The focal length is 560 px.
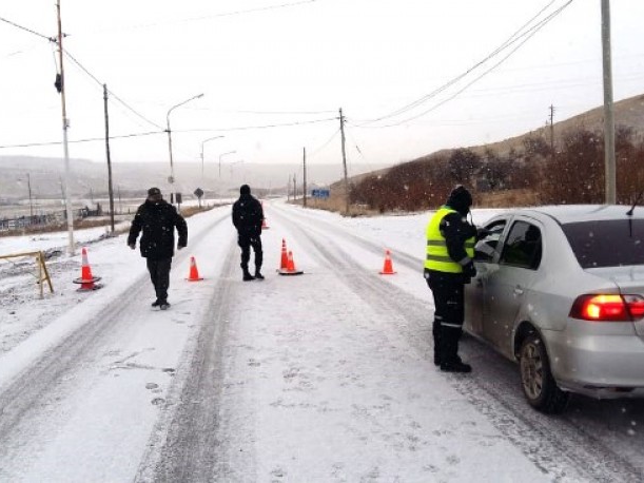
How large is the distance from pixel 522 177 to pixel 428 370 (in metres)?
43.2

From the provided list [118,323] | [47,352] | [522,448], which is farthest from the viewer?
[118,323]

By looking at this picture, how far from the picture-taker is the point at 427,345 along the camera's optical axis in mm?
6522

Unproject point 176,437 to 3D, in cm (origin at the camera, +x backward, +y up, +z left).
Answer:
(-414, -144, 107)

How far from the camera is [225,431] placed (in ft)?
13.8

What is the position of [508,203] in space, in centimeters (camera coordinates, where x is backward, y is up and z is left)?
(-3187, 216, -1050)

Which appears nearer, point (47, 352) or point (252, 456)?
point (252, 456)

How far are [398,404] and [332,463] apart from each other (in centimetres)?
120

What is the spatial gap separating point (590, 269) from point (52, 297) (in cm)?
983

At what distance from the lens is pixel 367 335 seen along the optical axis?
702 centimetres

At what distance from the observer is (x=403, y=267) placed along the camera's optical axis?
1340 cm

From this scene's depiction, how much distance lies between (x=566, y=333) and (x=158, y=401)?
3350mm

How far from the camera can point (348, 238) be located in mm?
22095

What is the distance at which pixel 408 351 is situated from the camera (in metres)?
6.28

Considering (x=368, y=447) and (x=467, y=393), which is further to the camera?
(x=467, y=393)

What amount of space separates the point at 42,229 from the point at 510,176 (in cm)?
4115

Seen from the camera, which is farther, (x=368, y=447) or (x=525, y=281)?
(x=525, y=281)

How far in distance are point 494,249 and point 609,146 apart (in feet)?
27.8

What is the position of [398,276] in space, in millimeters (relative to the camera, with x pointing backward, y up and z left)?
(-11868, -743, -1616)

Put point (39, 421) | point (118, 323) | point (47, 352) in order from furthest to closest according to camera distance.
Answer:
point (118, 323), point (47, 352), point (39, 421)

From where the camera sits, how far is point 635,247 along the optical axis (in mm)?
4209

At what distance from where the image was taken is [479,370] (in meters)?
5.55

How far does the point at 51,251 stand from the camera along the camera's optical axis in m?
23.2
